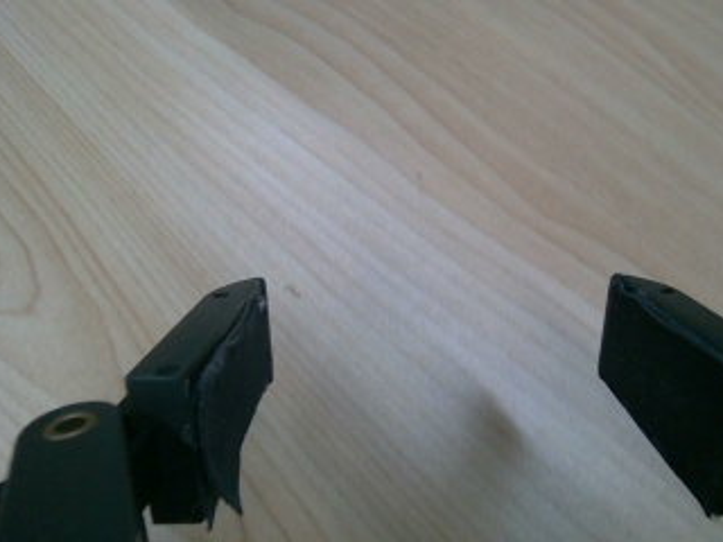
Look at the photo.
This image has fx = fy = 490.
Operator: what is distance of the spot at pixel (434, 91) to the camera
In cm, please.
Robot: 17.4 cm
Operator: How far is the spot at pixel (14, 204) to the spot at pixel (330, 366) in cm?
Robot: 9.6 cm
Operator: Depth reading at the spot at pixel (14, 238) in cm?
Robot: 13.4 cm
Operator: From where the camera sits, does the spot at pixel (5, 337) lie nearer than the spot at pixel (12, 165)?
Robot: yes
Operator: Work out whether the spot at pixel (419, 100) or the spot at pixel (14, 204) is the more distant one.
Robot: the spot at pixel (419, 100)
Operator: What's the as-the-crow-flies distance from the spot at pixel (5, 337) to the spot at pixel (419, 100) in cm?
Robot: 13.8 cm
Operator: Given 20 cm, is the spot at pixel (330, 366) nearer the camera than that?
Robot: yes
